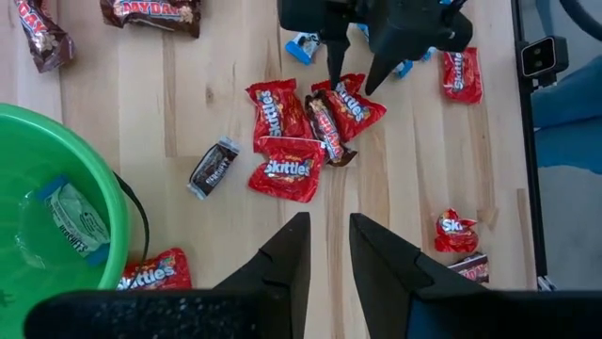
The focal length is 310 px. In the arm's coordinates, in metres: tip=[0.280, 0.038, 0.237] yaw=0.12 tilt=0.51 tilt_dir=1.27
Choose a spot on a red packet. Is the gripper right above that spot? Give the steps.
Red packet: at (280, 121)
Where the gripper would land: (265, 212)
Gap right in the picture: about 0.014 m
Gap up in the picture: about 0.102 m
Picture right, in the arm's axes = (cos(yaw), sin(yaw)) = (cos(0.12), sin(0.12)) = (0.993, 0.120)
Picture up, in the arm's axes = (-sin(yaw), cos(yaw)) = (-0.120, 0.993)
Move = gap right * picture right + gap up * picture up = 0.014 * (0.993, 0.120) + 0.102 * (-0.120, 0.993) = (0.002, 0.103) m
Goal = tip + move = (0.280, 0.038) + (0.002, 0.103) = (0.282, 0.141) m
Length of the move = sqrt(0.002^2 + 0.103^2) = 0.103 m
Lined up (within 0.02 m)? 0.103 >= 0.02, so no
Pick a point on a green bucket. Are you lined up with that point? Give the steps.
Green bucket: at (44, 152)
Where the gripper would land: (265, 212)
Gap right in the picture: about -0.191 m
Gap up in the picture: about 0.052 m
Picture right, in the arm's axes = (cos(yaw), sin(yaw)) = (cos(0.12), sin(0.12)) = (0.993, 0.120)
Picture up, in the arm's axes = (-sin(yaw), cos(yaw)) = (-0.120, 0.993)
Move = gap right * picture right + gap up * picture up = -0.191 * (0.993, 0.120) + 0.052 * (-0.120, 0.993) = (-0.196, 0.029) m
Goal = tip + move = (0.280, 0.038) + (-0.196, 0.029) = (0.084, 0.067) m
Length of the move = sqrt((-0.196)^2 + 0.029^2) = 0.198 m
Lined up (within 0.02 m)? 0.198 >= 0.02, so no
